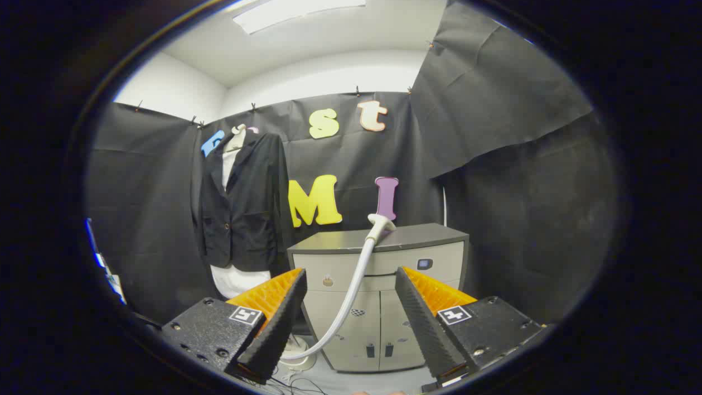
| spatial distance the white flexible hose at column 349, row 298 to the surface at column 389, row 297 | 166 millimeters |
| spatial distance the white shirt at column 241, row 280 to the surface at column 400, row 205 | 946 millimeters |
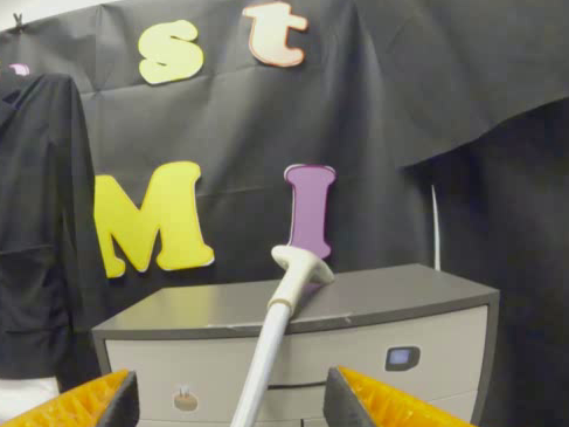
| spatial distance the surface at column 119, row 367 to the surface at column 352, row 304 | 321 millimeters |
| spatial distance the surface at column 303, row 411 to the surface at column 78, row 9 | 1495 millimeters |
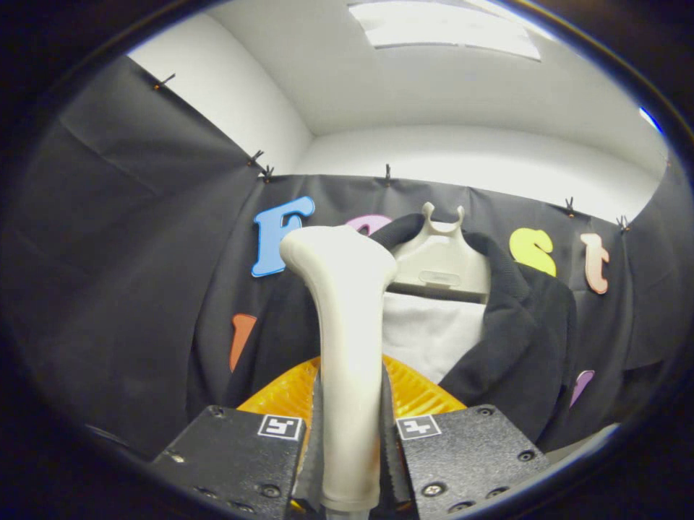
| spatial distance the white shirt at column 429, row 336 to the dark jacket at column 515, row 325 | 90 millimeters |
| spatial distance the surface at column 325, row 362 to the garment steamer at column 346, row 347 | 15 millimeters |
